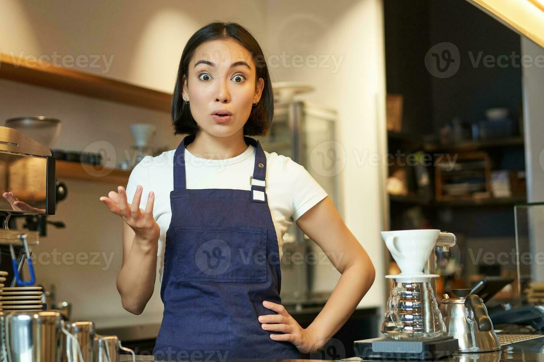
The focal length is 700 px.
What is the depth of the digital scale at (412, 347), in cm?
129.2
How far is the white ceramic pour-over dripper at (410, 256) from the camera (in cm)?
132.3
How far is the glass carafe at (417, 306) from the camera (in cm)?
132.7
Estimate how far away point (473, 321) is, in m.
1.49
